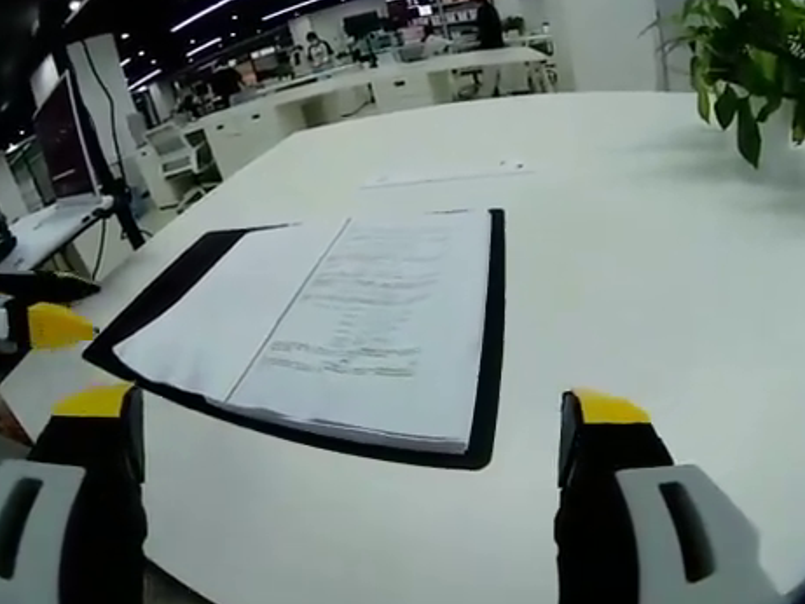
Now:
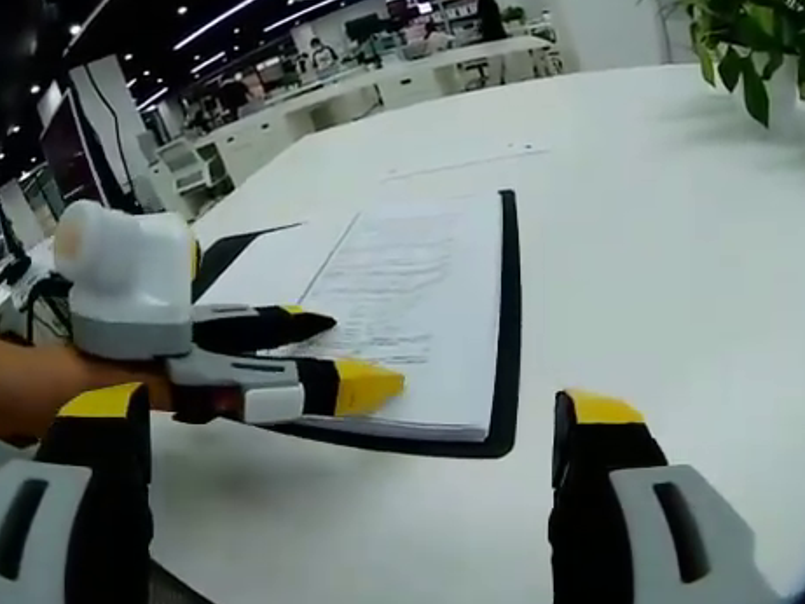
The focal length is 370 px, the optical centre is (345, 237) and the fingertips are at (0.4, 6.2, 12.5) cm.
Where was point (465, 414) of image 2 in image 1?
[446, 428]
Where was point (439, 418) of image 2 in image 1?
[423, 429]
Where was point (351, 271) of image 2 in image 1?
[341, 279]
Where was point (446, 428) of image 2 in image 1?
[429, 440]
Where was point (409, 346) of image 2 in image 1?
[396, 358]
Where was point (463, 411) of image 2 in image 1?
[445, 424]
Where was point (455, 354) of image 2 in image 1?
[440, 369]
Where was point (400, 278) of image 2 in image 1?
[390, 290]
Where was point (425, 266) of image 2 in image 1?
[414, 280]
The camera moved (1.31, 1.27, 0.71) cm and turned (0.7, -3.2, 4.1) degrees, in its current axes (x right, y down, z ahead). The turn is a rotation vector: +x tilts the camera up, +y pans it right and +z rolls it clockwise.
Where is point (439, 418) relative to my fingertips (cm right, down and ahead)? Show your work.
Same point in image 1: (423, 429)
Lens distortion: too large to triangulate
Depth ≈ 18.7 cm
Right of the camera ≈ 5.3 cm
Down from the camera ≈ 10.3 cm
Offset = (right, down, depth) − fingertips = (5.3, 10.3, 18.7) − (0.4, 6.2, 12.5) = (4.9, 4.1, 6.2) cm
Between the fingers? no
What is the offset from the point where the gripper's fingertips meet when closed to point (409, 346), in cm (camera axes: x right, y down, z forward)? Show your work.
Same point in image 1: (396, 358)
Lens distortion: small
Corrected for the turn = (396, 358) rotated by (-0.7, 3.2, -4.1) degrees = (426, 359)
Disparity in x = 426 − 409 = 17 px
Pixels from centre = 426 − 345 = 81 px
Depth = (focal length × move right − pixels from centre × move ahead) / disparity = (370 × 1.31 − 81 × 0.71) / 17 = (484.7 − 57.51) / 17 = 427.19 / 17 = 25.1 cm
Right of the camera ≈ 4.6 cm
Down from the camera ≈ 7.8 cm
Offset = (right, down, depth) − fingertips = (4.6, 7.8, 25.1) − (0.4, 6.2, 12.5) = (4.2, 1.6, 12.6) cm
Between the fingers? no
